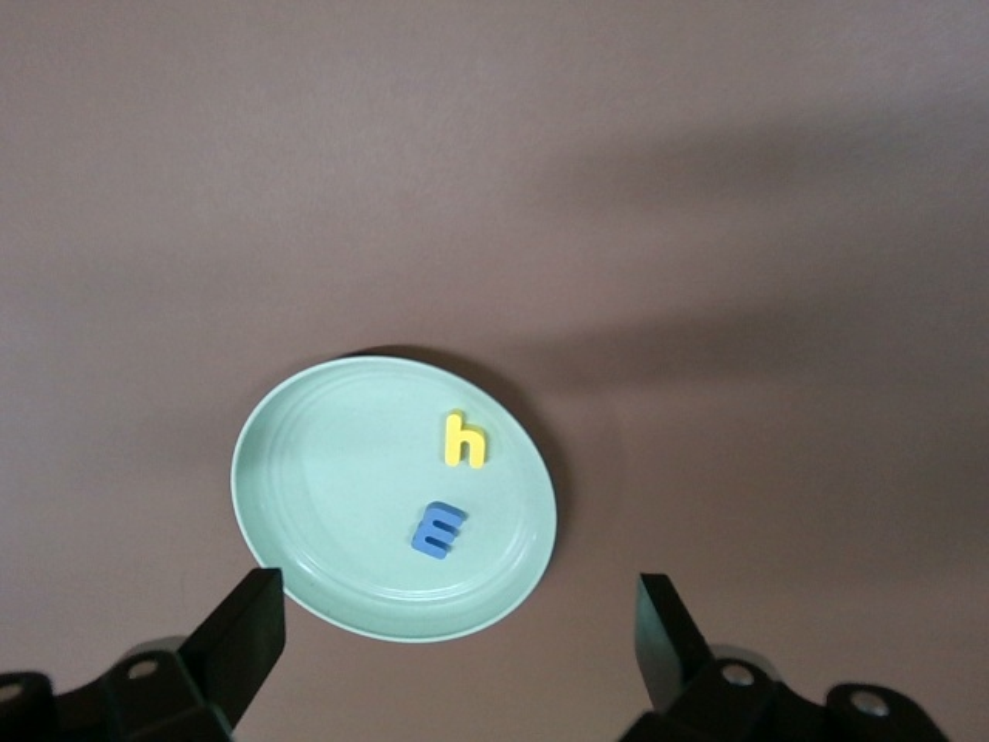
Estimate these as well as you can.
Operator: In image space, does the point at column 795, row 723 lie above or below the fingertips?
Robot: Below
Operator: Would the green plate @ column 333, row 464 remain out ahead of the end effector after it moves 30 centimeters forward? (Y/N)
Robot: N
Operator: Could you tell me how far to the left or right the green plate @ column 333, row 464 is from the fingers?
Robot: Left 10 centimeters
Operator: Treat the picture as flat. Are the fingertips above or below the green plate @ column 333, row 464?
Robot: Below
